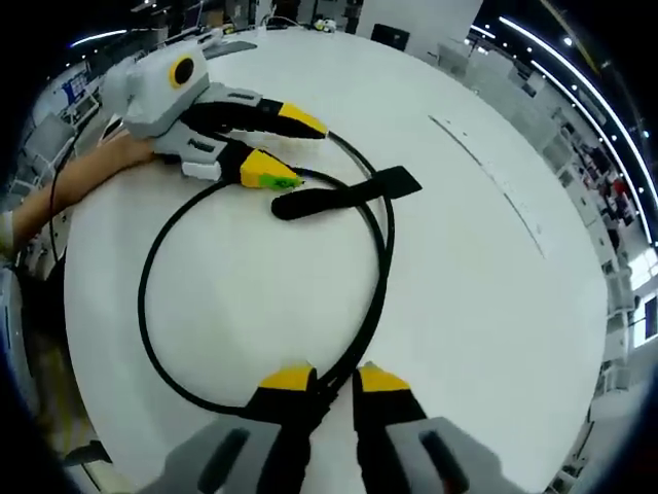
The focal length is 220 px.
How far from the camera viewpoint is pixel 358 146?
208 millimetres

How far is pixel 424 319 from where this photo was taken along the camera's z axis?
14.5cm

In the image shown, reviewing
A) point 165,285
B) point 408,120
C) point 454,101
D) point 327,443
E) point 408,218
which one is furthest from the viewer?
point 454,101

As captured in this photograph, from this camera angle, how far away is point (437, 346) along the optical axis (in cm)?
13.9

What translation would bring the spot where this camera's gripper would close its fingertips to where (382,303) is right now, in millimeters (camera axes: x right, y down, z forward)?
(24, -28, 15)

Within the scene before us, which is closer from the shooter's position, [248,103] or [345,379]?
[345,379]

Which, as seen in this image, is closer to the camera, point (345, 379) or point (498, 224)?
point (345, 379)

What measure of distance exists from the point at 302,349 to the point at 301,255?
0.209 ft

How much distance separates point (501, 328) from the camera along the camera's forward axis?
15.1cm

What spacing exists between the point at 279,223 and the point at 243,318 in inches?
2.90

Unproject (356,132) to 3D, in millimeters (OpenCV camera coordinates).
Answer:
(29, -152, 219)

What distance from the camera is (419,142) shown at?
23.5 centimetres

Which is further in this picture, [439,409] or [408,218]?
[408,218]

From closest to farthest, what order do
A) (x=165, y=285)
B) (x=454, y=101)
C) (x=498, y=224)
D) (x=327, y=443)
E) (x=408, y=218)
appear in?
(x=327, y=443), (x=165, y=285), (x=408, y=218), (x=498, y=224), (x=454, y=101)

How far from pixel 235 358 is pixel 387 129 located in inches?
11.44

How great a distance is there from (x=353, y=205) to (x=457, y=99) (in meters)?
0.555

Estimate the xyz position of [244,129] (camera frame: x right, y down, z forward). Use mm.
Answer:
(-85, -129, 169)

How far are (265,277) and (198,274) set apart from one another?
2.00 inches

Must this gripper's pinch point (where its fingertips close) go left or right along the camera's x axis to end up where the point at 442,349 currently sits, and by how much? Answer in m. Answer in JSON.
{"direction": "right", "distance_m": 0.072}

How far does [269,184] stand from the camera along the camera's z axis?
6.14 inches

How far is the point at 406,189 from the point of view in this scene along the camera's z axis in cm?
19.2

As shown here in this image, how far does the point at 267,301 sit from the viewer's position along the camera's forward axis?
0.136 meters

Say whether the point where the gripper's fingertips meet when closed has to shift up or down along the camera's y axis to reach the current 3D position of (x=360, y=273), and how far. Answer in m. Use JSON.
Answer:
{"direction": "up", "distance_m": 0.048}

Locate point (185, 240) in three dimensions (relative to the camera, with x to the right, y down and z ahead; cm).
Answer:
(-11.4, -1.7, 14.2)

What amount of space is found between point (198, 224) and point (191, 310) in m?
0.068

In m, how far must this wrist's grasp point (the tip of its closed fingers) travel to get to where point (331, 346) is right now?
0.012

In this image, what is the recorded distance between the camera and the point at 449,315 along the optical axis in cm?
14.9
